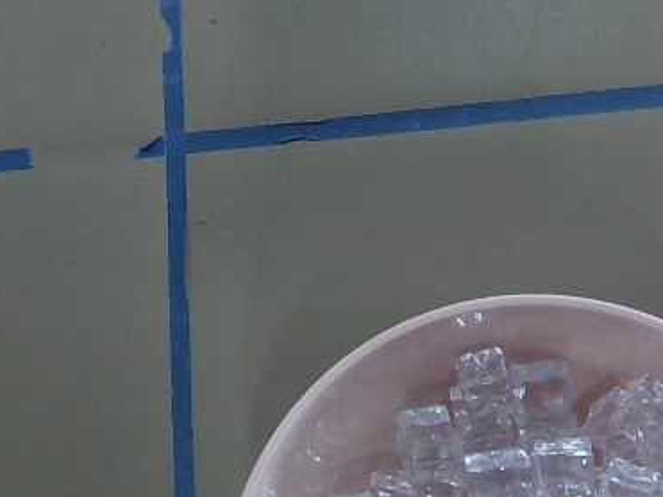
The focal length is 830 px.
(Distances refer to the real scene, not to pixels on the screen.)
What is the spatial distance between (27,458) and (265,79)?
0.21 metres

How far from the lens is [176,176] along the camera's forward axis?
1.291 feet

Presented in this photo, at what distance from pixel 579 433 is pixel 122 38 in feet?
0.91

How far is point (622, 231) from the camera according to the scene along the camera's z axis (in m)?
0.35

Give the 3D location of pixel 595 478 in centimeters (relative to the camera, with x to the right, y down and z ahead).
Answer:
(10.1, 8.8, 30.9)

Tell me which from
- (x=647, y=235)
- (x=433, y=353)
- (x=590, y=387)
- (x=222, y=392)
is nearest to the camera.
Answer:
(x=433, y=353)

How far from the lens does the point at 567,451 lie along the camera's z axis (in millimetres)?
313

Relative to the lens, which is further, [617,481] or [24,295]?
[24,295]

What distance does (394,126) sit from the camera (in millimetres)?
377

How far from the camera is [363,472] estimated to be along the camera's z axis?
333mm

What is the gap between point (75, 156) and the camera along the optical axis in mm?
404

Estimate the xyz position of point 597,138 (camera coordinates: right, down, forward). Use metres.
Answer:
(0.118, -0.049, 0.360)

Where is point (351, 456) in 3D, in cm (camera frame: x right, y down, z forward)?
(0.8, 8.2, 32.7)

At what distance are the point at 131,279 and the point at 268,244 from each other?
0.221ft

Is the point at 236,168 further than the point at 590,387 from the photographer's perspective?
Yes

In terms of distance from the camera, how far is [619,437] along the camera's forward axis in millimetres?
309

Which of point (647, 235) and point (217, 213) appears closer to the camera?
point (647, 235)

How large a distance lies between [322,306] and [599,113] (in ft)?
0.49

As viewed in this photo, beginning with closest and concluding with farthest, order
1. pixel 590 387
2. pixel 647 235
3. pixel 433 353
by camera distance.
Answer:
pixel 433 353, pixel 590 387, pixel 647 235

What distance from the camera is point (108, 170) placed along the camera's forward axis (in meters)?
0.40

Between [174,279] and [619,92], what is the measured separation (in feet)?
0.72

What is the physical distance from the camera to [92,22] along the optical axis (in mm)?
410

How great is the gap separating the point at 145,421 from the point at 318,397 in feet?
0.46
